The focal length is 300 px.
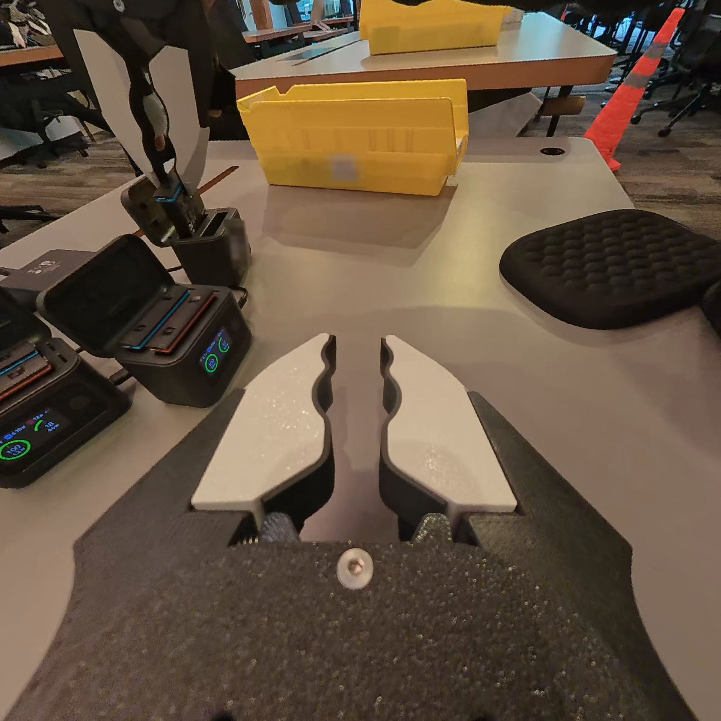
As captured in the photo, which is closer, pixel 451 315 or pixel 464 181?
pixel 451 315

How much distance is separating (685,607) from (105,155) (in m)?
4.829

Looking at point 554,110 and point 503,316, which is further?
point 554,110

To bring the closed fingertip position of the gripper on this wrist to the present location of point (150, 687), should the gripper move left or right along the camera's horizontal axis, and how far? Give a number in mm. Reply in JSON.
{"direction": "left", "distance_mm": 25}

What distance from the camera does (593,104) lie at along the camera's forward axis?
3.040 meters

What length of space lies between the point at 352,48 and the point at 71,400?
109.3 cm

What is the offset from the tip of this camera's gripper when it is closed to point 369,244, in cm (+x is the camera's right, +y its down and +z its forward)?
(1.1, -12.0, 19.3)

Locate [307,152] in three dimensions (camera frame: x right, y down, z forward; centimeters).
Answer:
(-7.2, -28.3, 41.2)

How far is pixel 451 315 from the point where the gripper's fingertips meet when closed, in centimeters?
13.9

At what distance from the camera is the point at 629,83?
1665 millimetres

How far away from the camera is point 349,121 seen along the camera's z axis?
365mm

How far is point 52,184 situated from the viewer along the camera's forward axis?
8.936ft

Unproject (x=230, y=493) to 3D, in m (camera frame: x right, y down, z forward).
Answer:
(-0.028, 0.028, 0.064)

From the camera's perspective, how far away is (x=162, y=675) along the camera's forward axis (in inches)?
1.52

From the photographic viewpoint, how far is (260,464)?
0.070 meters

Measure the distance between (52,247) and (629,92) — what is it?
104.51 inches

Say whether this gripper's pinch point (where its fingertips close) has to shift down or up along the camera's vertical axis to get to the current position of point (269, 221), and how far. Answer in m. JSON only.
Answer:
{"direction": "up", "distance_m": 0.172}

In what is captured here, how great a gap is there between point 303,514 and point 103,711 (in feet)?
0.134

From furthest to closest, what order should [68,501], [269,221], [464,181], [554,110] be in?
[554,110] > [464,181] > [269,221] > [68,501]

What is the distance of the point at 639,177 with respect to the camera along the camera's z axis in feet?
6.284

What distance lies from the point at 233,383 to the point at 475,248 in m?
0.271

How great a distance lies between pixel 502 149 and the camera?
50.5cm

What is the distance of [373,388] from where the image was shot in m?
0.212

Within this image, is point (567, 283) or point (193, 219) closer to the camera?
point (567, 283)

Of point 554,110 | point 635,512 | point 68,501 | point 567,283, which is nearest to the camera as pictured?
point 635,512

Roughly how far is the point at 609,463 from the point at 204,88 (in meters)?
0.349

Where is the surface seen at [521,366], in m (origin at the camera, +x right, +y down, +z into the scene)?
(0.114, 0.004, 0.215)
